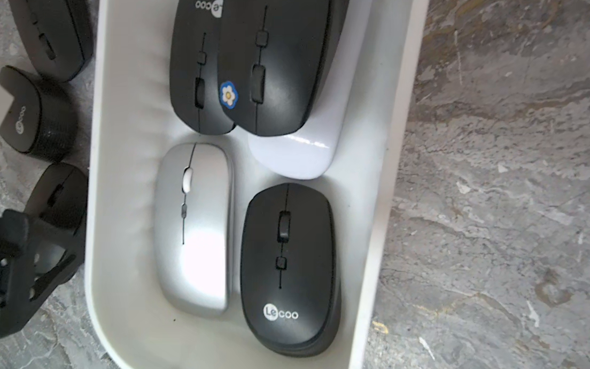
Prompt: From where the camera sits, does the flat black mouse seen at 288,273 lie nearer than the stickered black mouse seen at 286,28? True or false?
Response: false

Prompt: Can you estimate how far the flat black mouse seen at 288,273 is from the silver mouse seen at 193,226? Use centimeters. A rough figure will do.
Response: They're about 7 cm apart.

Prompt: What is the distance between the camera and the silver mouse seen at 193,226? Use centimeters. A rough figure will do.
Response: Roughly 22 cm.

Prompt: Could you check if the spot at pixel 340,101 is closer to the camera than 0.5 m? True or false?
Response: true

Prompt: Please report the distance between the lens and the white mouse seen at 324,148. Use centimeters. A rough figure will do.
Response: That's 20 cm.

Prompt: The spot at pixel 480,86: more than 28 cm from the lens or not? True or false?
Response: false

